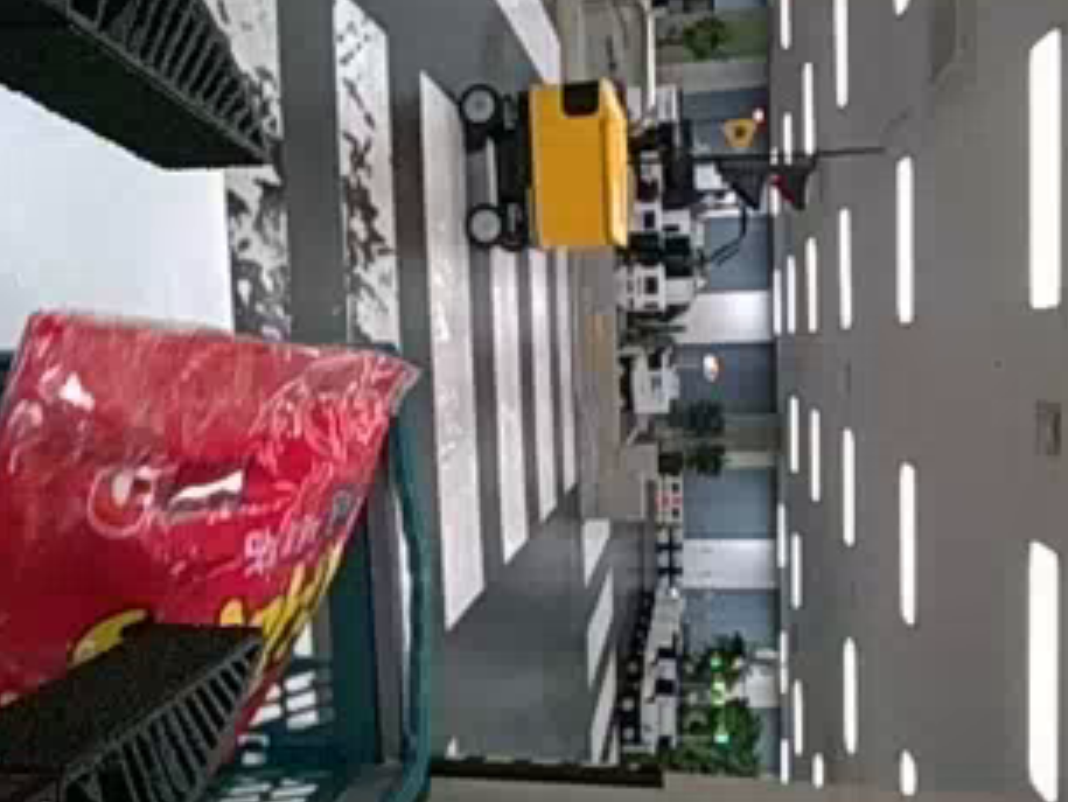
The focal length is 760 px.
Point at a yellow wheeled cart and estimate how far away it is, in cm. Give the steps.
Pixel: (579, 173)
Opposite edges: (543, 90), (548, 248)
Span in pixels = √((548 - 543)² + (248 - 90)²) = 158 px
Real span ≈ 68.8 cm
Distance from the camera = focal length · real span / span in pixels = 760 · 68.8 / 158 = 330.9 cm
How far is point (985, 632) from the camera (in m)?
4.450
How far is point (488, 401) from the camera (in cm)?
379.0
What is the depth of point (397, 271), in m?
2.689
